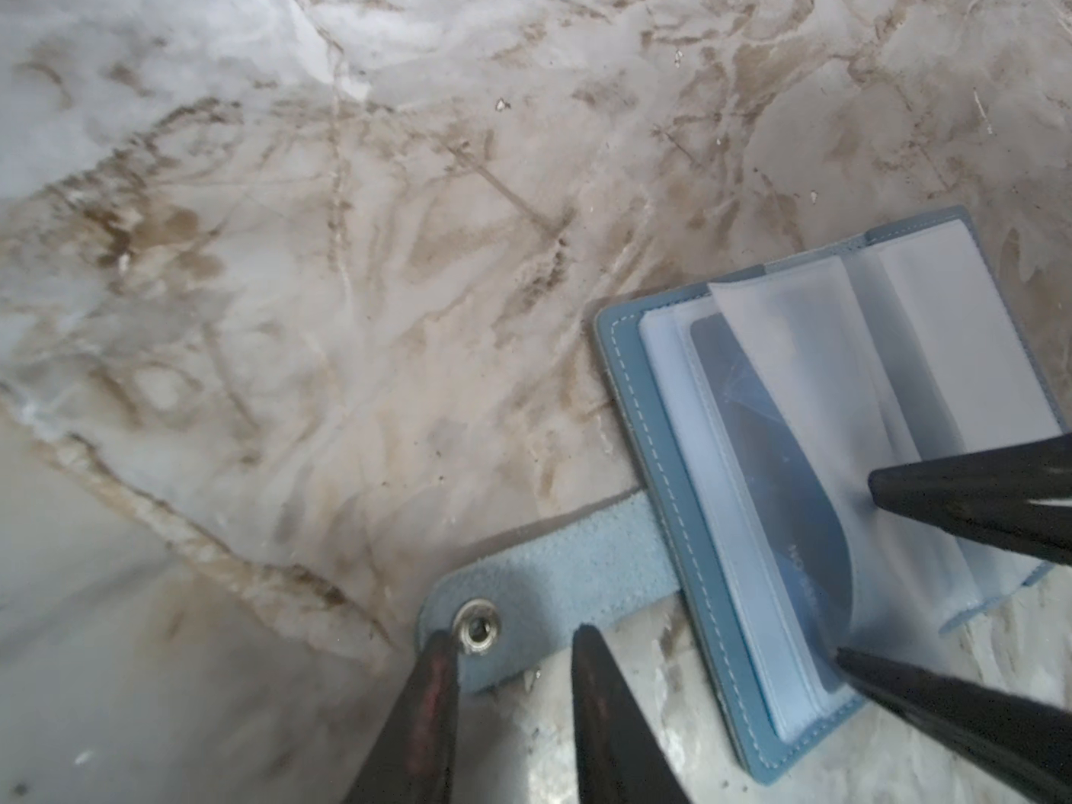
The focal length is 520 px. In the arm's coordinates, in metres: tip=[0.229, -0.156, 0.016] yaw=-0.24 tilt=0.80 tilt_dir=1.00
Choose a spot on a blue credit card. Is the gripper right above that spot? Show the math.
Blue credit card: pixel (790, 501)
Going straight down, the gripper lands at: (495, 658)
Gap right in the image ≈ 0.074 m
Gap up in the image ≈ 0.028 m
Image right, in the arm's axes = (cos(yaw), sin(yaw)) = (cos(-0.24), sin(-0.24)) = (0.971, -0.238)
Image up, in the arm's axes = (-sin(yaw), cos(yaw)) = (0.238, 0.971)
Move = gap right × image right + gap up × image up = 0.074 × (0.971, -0.238) + 0.028 × (0.238, 0.971) = (0.079, 0.010) m
Goal = tip + move = (0.229, -0.156) + (0.079, 0.010) = (0.308, -0.146) m
Distance to move = √(0.079² + 0.010²) = 0.080 m
Lined up (within 0.02 m)? 0.080 ≥ 0.02, so no
